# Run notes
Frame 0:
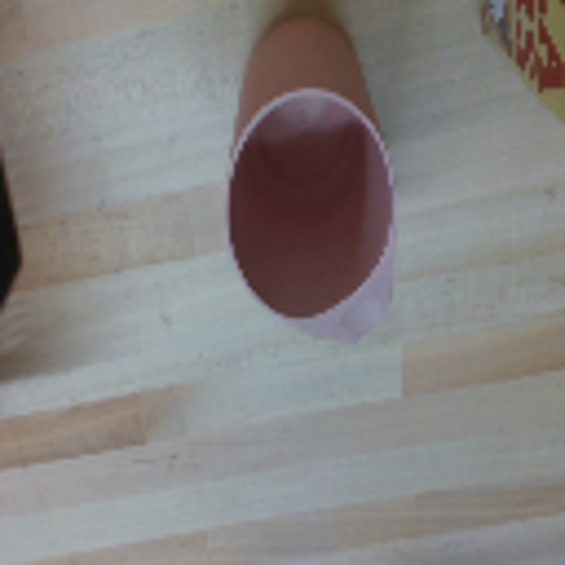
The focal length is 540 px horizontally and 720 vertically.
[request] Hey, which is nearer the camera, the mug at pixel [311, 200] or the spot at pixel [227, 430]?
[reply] mug at pixel [311, 200]
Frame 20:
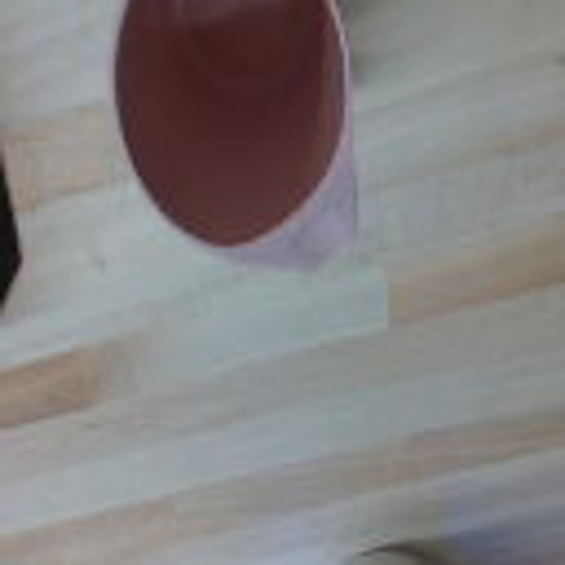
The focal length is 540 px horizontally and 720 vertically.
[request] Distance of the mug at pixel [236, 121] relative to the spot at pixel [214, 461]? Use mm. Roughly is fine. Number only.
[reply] 194
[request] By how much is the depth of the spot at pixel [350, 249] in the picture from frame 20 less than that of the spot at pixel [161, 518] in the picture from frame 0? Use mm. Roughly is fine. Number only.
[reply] 126
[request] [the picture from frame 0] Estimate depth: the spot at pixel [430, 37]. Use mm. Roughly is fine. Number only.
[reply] 326
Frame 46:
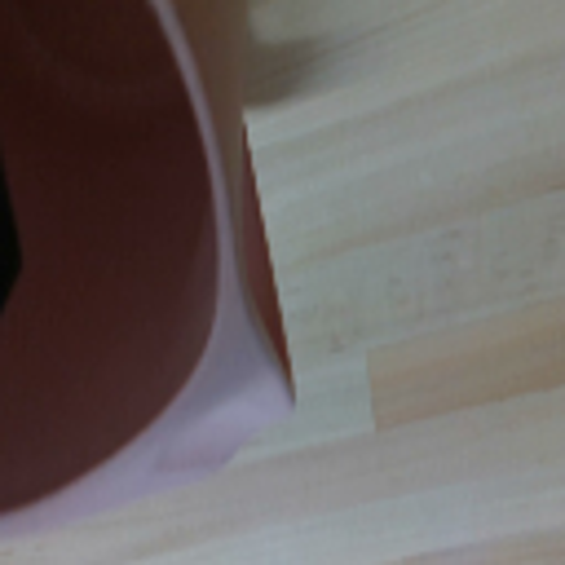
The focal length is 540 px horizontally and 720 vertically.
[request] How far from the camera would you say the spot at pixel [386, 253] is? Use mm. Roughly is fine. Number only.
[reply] 203
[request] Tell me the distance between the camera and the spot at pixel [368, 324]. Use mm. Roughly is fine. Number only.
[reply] 215
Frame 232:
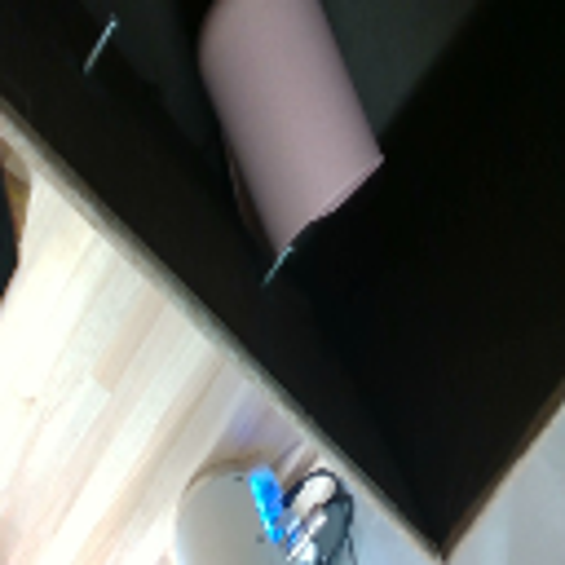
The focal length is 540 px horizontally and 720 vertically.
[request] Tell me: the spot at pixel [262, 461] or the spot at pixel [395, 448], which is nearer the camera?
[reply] spot at pixel [395, 448]
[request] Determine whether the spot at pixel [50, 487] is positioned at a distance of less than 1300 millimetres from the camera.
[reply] Yes
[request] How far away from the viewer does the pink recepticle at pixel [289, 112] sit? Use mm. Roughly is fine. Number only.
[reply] 297
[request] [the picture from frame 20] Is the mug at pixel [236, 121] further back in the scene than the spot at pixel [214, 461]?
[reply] No
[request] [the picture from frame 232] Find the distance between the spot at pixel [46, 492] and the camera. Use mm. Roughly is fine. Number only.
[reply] 695
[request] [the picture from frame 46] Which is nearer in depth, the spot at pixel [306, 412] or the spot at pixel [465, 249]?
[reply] spot at pixel [465, 249]
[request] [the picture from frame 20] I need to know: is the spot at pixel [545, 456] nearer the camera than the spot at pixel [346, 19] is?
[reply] No
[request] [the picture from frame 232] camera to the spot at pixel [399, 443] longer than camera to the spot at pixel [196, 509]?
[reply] No
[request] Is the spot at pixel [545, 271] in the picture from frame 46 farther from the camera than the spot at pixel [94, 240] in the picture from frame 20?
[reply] No
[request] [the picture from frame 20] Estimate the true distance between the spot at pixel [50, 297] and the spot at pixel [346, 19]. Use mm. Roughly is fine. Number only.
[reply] 210
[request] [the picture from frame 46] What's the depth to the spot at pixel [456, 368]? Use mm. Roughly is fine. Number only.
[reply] 225
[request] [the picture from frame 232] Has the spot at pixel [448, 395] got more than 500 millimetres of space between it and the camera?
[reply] No
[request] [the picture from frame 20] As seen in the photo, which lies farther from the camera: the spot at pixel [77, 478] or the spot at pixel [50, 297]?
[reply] spot at pixel [77, 478]
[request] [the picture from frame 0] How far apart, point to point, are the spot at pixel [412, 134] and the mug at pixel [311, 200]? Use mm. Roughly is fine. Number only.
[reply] 72
